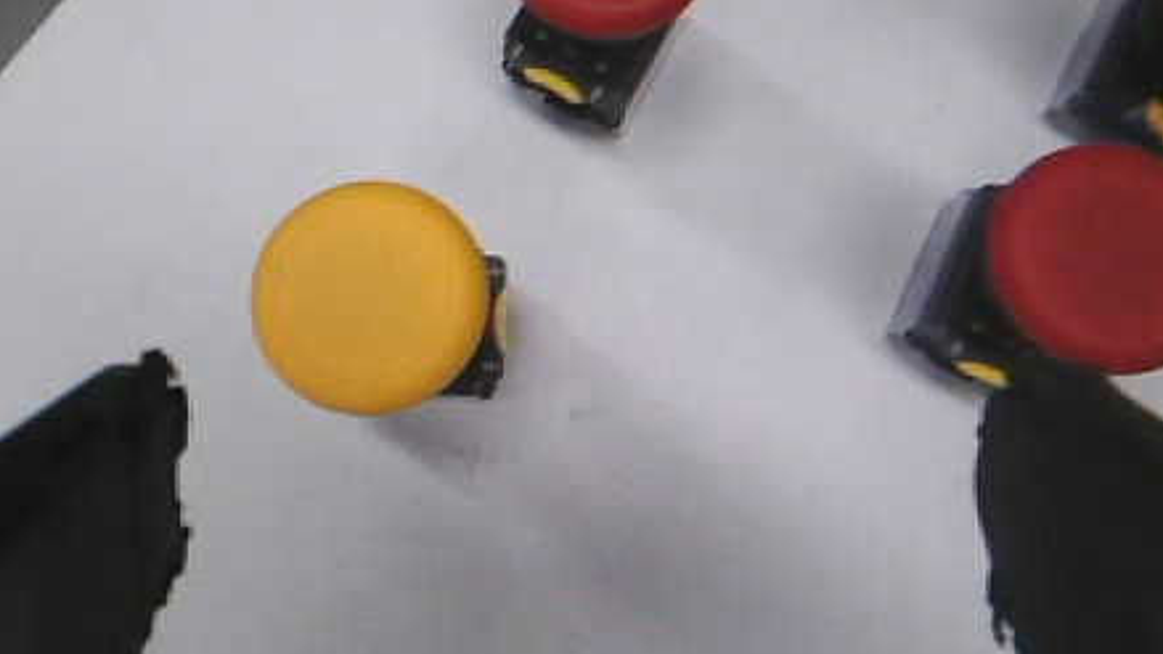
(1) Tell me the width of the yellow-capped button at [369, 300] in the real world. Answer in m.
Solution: approximately 0.038 m
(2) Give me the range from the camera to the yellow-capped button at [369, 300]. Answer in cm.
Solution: approximately 20.9 cm
